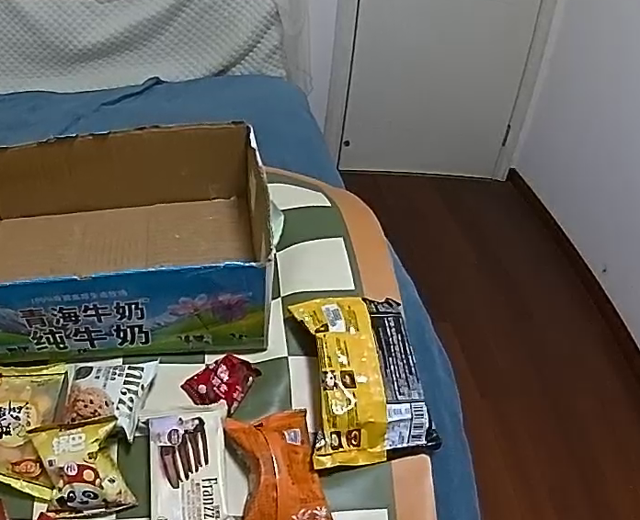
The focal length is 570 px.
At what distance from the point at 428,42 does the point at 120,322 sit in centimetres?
190.7

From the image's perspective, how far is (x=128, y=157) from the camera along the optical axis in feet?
2.155

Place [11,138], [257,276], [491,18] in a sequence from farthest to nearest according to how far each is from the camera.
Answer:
1. [491,18]
2. [11,138]
3. [257,276]

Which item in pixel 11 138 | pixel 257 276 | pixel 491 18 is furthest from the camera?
pixel 491 18

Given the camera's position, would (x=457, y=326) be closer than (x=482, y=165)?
Yes

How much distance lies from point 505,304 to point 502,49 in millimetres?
1015

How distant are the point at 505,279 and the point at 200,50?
130.9 centimetres

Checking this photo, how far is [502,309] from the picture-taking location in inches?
75.61

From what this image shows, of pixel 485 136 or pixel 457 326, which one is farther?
pixel 485 136

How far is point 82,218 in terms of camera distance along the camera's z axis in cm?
68.5

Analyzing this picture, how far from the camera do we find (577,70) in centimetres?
198.8

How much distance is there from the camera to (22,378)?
0.504 m

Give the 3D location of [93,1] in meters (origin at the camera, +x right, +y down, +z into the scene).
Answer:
(-0.657, -0.882, 1.635)

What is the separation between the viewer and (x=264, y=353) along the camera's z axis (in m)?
0.561

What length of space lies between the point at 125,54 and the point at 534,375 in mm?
1659

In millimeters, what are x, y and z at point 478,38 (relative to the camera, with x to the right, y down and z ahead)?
(654, -885, 2081)

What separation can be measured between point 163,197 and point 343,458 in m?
0.390

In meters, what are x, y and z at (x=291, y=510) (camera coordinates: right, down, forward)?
(-0.019, 0.213, 0.460)

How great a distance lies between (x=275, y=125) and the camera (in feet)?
5.449

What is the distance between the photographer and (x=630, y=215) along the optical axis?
1841mm

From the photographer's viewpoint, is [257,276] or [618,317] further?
[618,317]

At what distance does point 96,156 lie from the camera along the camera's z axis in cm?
64.7

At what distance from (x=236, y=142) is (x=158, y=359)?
0.281 meters
